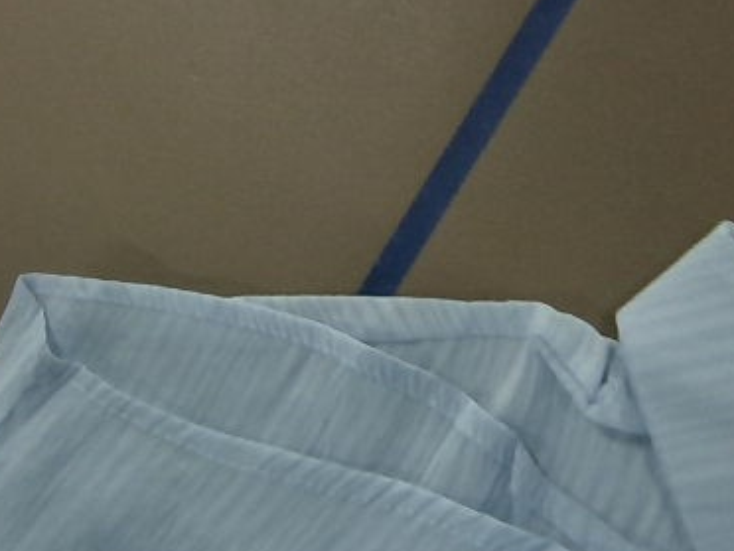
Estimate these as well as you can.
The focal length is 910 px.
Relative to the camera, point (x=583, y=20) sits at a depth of 0.26 m.
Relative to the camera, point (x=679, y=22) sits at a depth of 0.25 m.
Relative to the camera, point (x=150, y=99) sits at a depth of 0.30 m.
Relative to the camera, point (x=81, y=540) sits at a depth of 0.29 m.
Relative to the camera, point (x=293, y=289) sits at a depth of 0.28 m.
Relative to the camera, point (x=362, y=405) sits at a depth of 0.26 m.
